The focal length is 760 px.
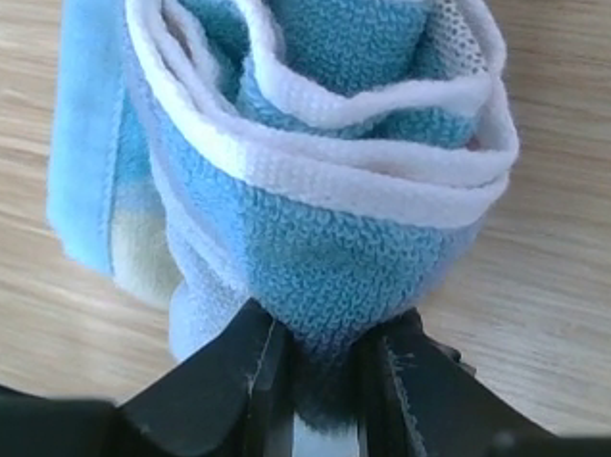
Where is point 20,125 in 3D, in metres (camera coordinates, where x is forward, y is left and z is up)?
(0.228, 0.085, 0.031)

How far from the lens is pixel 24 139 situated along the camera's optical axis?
9.11 inches

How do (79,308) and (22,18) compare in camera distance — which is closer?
(22,18)

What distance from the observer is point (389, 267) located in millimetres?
108

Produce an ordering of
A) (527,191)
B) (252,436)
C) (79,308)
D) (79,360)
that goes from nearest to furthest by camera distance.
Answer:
(252,436), (527,191), (79,308), (79,360)

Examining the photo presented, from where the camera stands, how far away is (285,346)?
10.8 centimetres

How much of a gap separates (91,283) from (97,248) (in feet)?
0.30

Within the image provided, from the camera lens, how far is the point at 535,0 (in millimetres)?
146

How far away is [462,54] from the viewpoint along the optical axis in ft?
0.36

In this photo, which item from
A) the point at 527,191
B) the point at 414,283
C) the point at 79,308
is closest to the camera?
the point at 414,283

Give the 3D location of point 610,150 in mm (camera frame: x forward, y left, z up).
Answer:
(159, -66, 17)

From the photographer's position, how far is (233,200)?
0.353ft

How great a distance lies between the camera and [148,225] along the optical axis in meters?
0.16

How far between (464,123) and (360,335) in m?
0.04

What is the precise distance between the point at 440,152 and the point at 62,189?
100mm

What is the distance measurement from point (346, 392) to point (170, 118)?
51mm

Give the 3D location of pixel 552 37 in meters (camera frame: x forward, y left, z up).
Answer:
(0.149, -0.050, 0.039)

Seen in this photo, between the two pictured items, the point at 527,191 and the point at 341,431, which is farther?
the point at 527,191

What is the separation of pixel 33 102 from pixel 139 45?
123 mm

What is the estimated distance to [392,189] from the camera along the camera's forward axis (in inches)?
4.04

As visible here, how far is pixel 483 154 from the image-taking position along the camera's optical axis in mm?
106

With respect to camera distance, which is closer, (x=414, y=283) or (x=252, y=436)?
(x=252, y=436)

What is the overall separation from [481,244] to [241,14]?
0.330 feet
